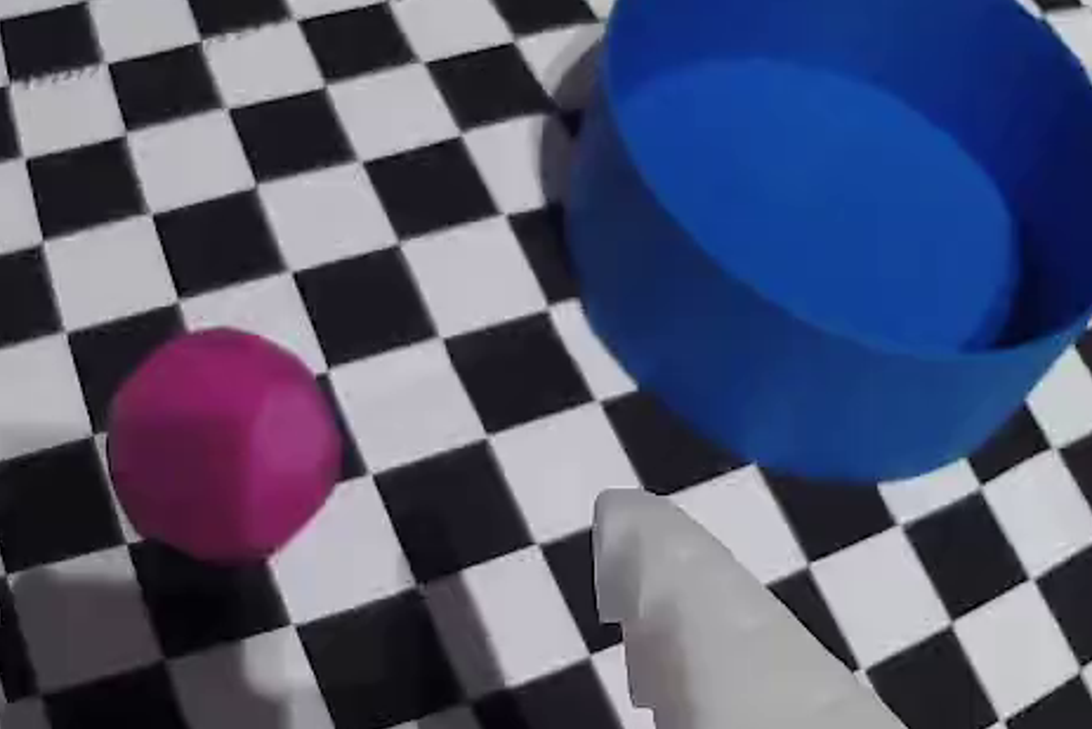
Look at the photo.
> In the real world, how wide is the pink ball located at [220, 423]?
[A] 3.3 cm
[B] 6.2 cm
A
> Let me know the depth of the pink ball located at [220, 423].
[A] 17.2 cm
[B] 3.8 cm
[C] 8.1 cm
A
